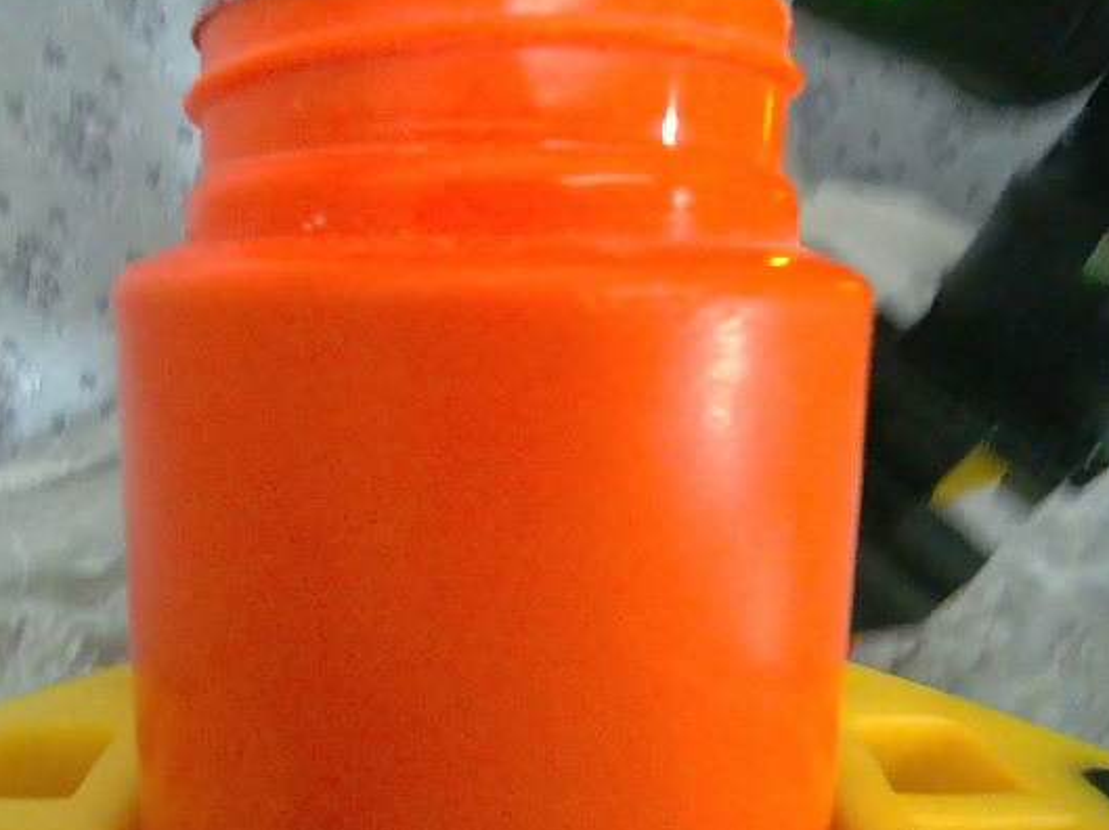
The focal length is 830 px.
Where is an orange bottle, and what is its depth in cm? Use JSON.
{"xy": [491, 460], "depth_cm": 4.7}
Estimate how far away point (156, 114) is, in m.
0.500
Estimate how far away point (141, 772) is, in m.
0.061
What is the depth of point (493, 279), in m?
0.046
